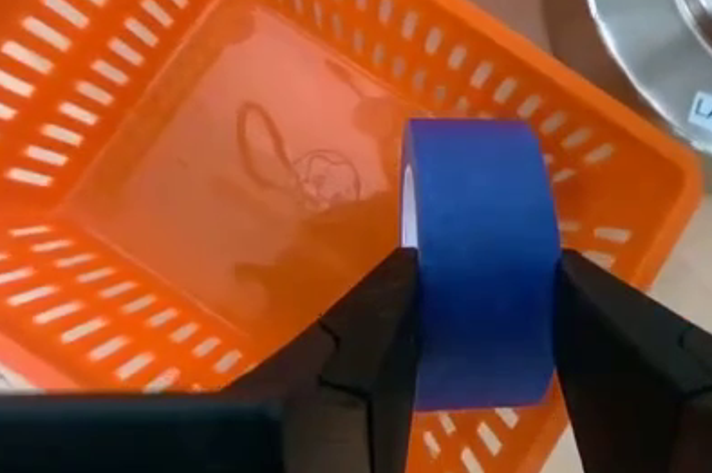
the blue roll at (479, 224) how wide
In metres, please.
0.023 m.
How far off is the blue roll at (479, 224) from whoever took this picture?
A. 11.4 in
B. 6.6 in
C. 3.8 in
C
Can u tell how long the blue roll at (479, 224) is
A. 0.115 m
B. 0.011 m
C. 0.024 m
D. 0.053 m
D
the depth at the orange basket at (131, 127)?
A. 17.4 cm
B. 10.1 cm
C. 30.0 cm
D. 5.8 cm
A
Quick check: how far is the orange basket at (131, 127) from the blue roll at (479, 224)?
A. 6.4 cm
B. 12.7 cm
B
